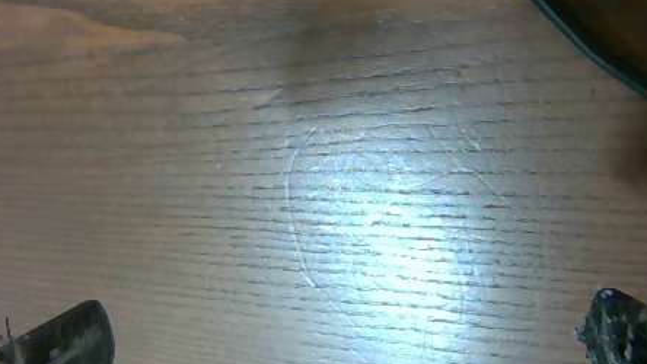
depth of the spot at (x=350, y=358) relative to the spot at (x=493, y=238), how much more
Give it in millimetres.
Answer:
By about 36 mm.
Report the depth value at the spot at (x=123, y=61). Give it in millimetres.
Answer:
The depth is 146 mm.
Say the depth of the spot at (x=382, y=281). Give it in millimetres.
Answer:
153 mm from the camera.
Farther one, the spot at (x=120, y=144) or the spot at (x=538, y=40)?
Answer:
Probably the spot at (x=120, y=144).
